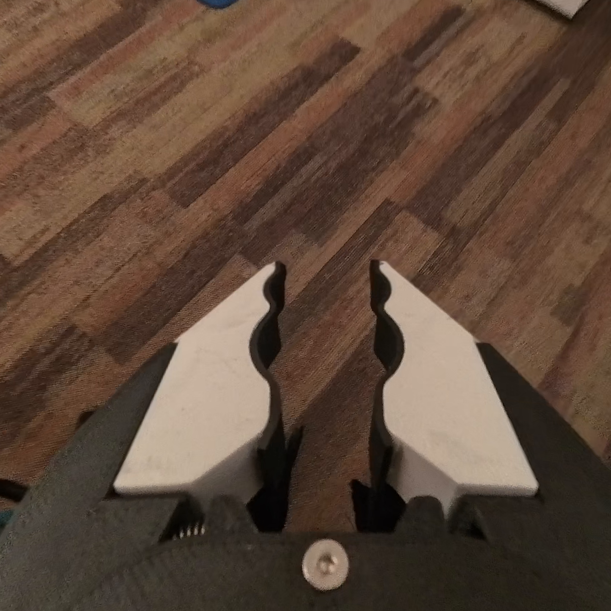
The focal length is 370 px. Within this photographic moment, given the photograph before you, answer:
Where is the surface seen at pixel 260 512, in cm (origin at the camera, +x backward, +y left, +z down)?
(-101.6, 11.2, 55.7)

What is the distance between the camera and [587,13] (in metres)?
1.592

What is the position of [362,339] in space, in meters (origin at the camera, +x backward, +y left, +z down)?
(-1.176, -0.191, 0.108)

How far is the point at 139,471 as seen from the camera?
6.7 cm

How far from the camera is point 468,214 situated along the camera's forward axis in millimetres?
1301

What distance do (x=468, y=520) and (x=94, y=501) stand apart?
0.199ft

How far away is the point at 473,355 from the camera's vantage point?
0.087m

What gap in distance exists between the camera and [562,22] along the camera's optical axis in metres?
1.577

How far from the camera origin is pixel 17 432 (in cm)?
112.9

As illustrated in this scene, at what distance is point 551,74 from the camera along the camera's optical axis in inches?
58.57

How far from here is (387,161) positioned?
137.7 centimetres

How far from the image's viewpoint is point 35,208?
1.349 meters

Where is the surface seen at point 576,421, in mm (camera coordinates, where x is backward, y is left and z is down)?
(-1074, -827, 351)

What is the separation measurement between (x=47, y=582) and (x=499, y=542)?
2.50 inches
